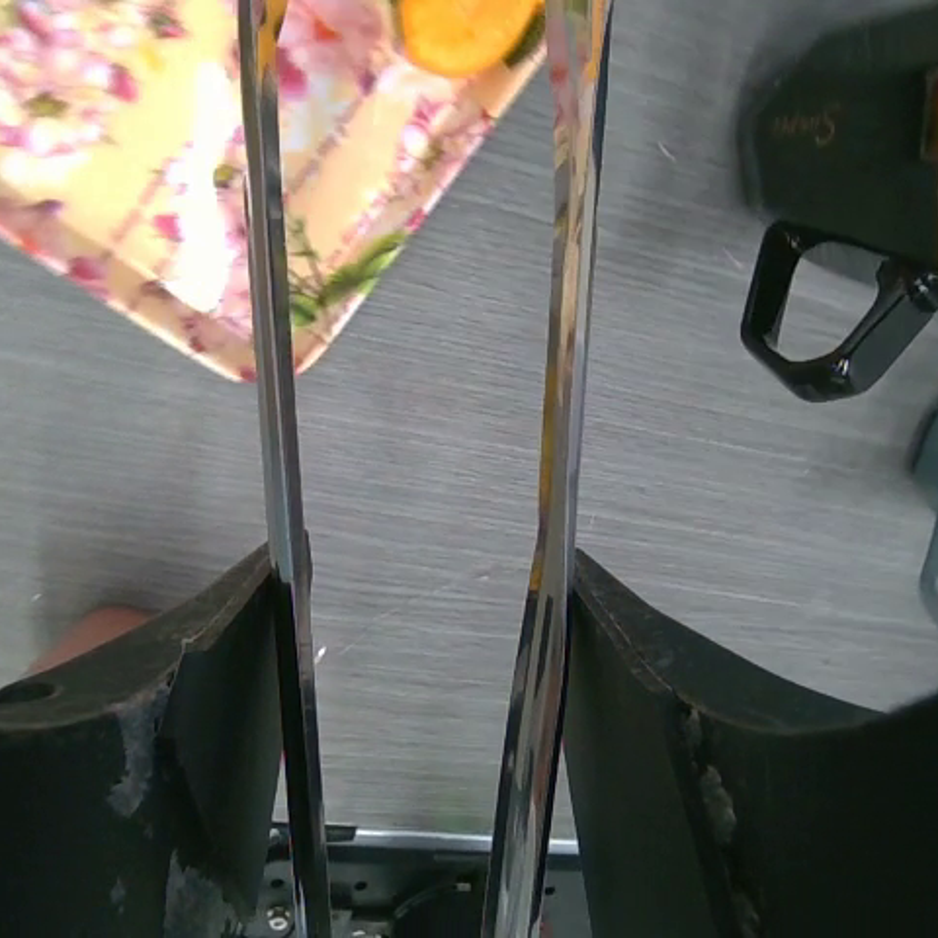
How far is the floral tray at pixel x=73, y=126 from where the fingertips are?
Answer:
Measured at the fingertips, my distance to the floral tray is 17.4 centimetres.
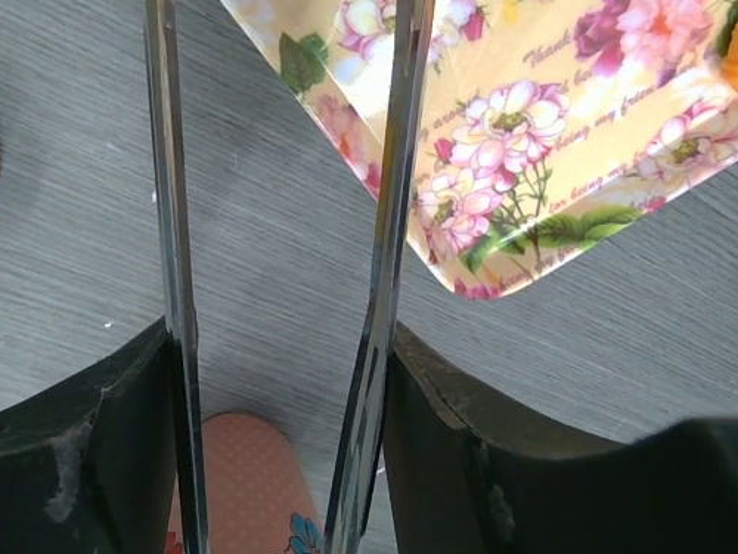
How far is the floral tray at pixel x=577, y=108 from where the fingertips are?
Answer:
Measured at the fingertips, my distance to the floral tray is 12.8 centimetres.
